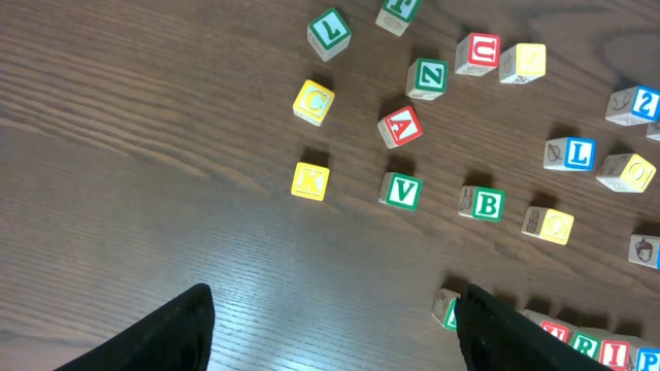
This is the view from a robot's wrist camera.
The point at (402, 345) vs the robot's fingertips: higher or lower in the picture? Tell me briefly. The point at (402, 345) is lower in the picture.
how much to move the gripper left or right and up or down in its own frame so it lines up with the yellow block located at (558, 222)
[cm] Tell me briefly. Go 22 cm right and 10 cm down.
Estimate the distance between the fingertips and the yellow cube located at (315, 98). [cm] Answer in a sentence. Right now, the yellow cube located at (315, 98) is 24 cm from the gripper tips.
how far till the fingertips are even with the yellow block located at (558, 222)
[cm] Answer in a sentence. The remaining forward travel before the fingers are even with the yellow block located at (558, 222) is 21 cm.
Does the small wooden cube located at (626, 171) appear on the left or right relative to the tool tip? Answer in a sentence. Aligning the TCP with the small wooden cube located at (626, 171) requires a shift to the right.
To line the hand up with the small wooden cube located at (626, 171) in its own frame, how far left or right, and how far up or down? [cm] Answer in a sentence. It's 29 cm right and 6 cm down in the gripper's frame.
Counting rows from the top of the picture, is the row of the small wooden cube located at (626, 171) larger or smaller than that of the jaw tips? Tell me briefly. The row number is smaller for the small wooden cube located at (626, 171).
